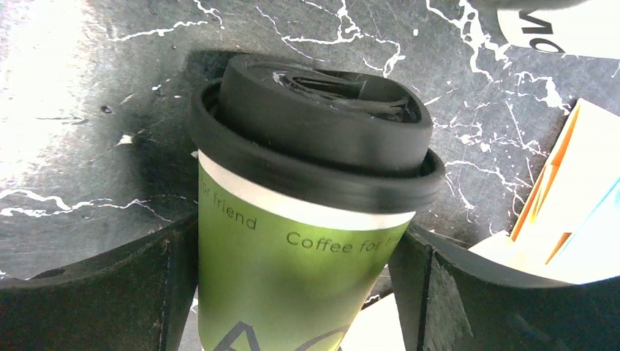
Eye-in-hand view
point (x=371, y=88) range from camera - 13 centimeters
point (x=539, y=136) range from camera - 24 centimeters
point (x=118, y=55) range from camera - 12 centimeters
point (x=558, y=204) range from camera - 27 centimeters
